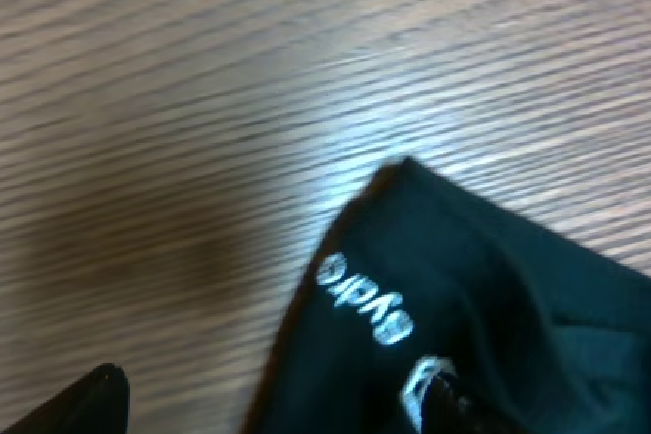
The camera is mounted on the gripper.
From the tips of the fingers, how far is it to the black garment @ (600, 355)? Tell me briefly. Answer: Distance from the fingertips to the black garment @ (600, 355): 9.6 cm.
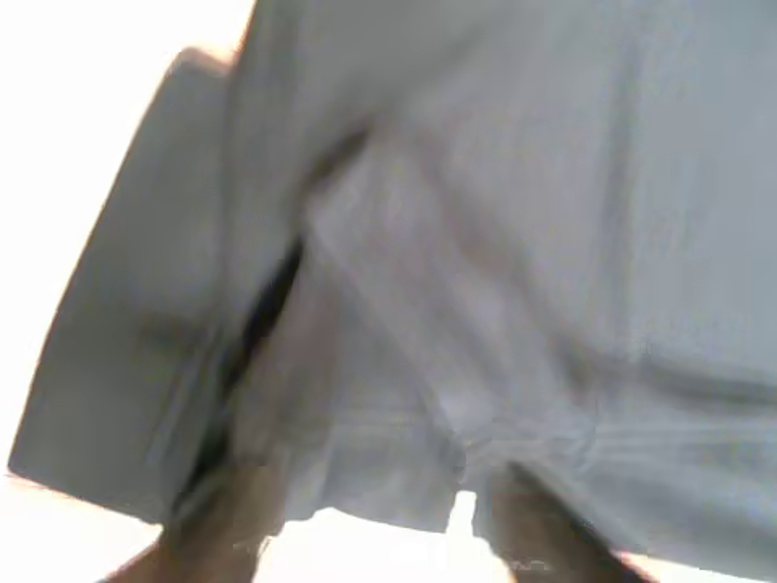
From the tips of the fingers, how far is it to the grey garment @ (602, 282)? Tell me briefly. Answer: Distance from the fingertips to the grey garment @ (602, 282): 17.8 cm.
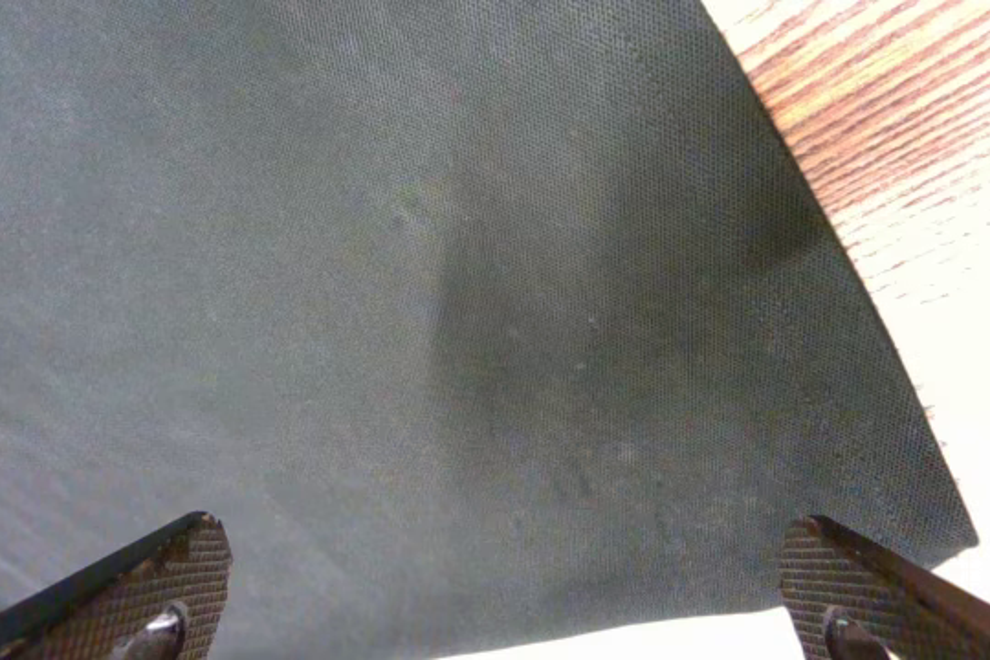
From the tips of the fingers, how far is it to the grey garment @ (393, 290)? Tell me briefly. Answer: Distance from the fingertips to the grey garment @ (393, 290): 8.5 cm.
